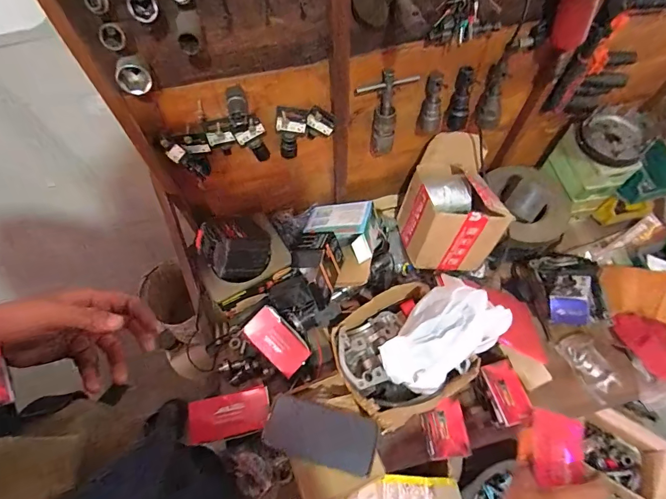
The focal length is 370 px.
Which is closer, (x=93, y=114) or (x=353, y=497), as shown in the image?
(x=93, y=114)

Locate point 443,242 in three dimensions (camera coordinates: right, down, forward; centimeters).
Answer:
(21.8, -1.3, 74.0)

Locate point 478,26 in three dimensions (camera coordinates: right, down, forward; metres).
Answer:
(0.213, -0.327, 0.549)

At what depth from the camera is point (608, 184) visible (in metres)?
0.78

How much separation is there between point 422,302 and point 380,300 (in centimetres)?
8.8

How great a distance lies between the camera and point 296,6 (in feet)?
1.58

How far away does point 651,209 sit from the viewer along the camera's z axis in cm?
87.9

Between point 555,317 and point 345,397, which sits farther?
point 555,317

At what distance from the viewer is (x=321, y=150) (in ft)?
2.42

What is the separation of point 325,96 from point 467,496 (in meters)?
1.23

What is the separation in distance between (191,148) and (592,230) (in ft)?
2.99

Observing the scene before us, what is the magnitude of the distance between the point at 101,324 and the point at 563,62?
749 millimetres

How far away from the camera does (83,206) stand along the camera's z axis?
1.00 m

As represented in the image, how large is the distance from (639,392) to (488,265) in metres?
0.36

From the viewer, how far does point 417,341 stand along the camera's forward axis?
58.7 centimetres

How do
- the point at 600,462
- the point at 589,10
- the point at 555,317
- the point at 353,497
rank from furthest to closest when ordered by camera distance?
1. the point at 600,462
2. the point at 353,497
3. the point at 555,317
4. the point at 589,10

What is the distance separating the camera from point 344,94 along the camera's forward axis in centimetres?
60.3

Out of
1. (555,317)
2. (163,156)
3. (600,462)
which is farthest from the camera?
(600,462)

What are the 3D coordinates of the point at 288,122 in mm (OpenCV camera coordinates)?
(-74, -213, 627)

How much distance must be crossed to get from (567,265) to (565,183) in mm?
179

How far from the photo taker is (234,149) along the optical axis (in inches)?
26.35

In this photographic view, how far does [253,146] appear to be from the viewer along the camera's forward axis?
661 mm

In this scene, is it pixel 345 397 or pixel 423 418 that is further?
pixel 423 418
